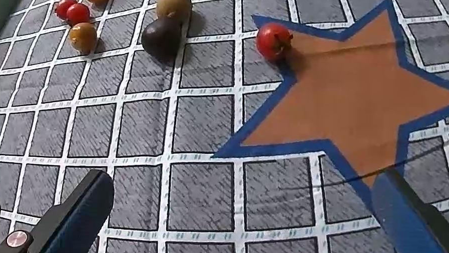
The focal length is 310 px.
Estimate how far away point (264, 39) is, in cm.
18.2
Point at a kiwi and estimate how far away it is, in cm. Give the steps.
Location: (172, 3)
Edges: (156, 3), (191, 3)
Apparent span = 191 - 156 = 35 px
True span ≈ 2.5 cm
Depth = focal length · true span / apparent span = 310 · 2.5 / 35 = 22.1 cm
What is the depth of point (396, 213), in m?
0.083
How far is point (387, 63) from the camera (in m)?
0.179
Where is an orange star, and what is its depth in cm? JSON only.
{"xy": [350, 98], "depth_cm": 17.0}
